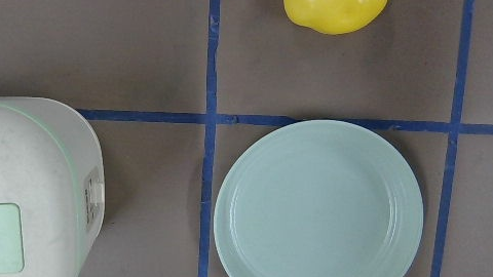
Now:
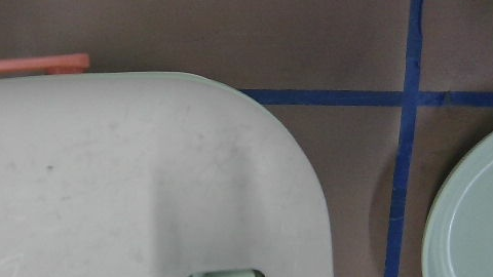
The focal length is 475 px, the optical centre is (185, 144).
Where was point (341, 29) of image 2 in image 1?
[161, 70]
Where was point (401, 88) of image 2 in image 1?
[204, 112]
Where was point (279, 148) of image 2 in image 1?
[30, 142]
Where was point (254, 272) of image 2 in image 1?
[13, 204]
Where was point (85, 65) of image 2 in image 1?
out of view
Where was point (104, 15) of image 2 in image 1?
[1, 57]
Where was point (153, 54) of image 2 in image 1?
[34, 84]
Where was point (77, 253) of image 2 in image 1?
out of view
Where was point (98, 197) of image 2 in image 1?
out of view
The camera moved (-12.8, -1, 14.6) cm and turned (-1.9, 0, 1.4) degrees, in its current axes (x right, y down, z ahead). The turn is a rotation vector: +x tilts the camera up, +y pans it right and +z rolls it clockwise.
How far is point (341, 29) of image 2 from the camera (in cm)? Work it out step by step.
Match in image 1: (161, 70)
Lens distortion: small
Without the rotation = (161, 70) rotated by (1.9, 0, -1.4) degrees = (159, 54)
Parallax in x = 159 - 341 = -182 px
Pixels from centre = 159 - 185 = -26 px
Depth = (focal length * move right - pixels from centre * move ahead) / parallax = (475 * (-12.8) - (-26) * 14.6) / (-182) = (-6080 - (-379.6)) / (-182) = -5700.4 / (-182) = 31.3 cm
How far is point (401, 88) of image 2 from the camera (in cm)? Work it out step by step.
Match in image 1: (204, 112)
Lens distortion: small
Without the rotation = (204, 112) rotated by (1.9, 0, -1.4) degrees = (203, 96)
Parallax in x = 203 - 401 = -198 px
Pixels from centre = 203 - 185 = 18 px
Depth = (focal length * move right - pixels from centre * move ahead) / parallax = (475 * (-12.8) - 18 * 14.6) / (-198) = (-6080 - 262.8) / (-198) = -6342.8 / (-198) = 32.0 cm
